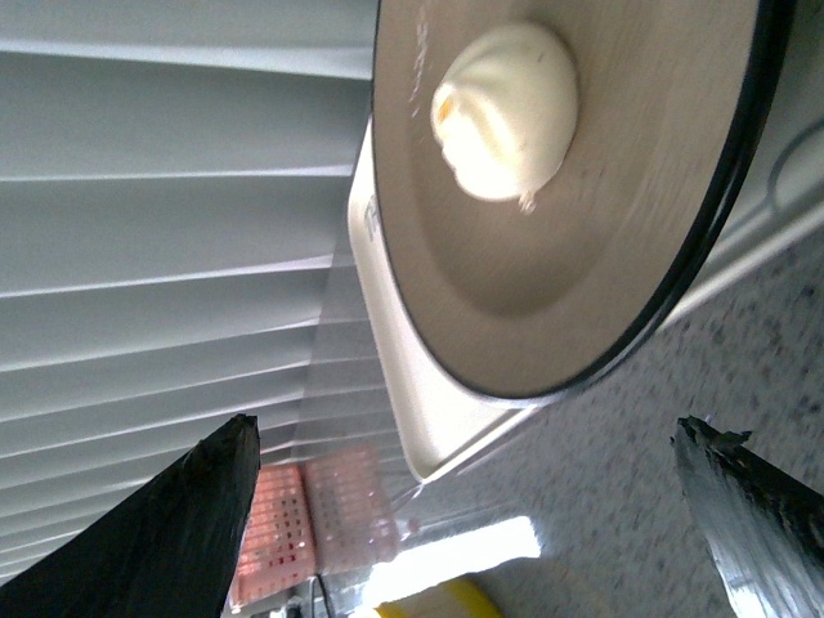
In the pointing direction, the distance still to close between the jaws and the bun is 9 centimeters.
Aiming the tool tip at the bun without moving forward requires 2 centimeters to the right and 5 centimeters up.
